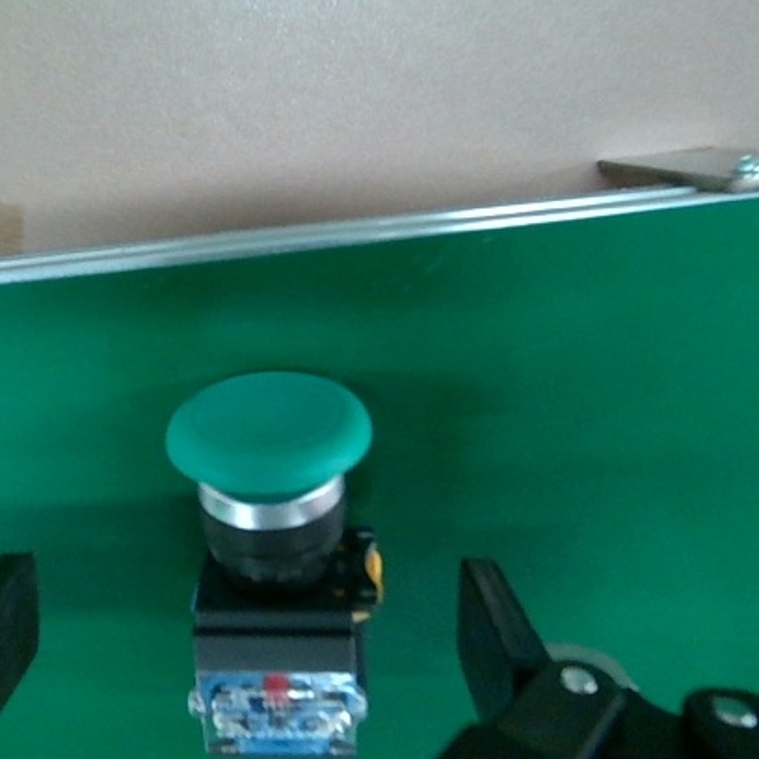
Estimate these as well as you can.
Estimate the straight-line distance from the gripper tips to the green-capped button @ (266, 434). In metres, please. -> Measured from the fingertips, the green-capped button @ (266, 434) is 0.042 m away.
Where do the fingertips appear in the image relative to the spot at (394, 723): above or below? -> In the image, the fingertips are above the spot at (394, 723).
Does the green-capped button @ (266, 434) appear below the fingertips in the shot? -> No.
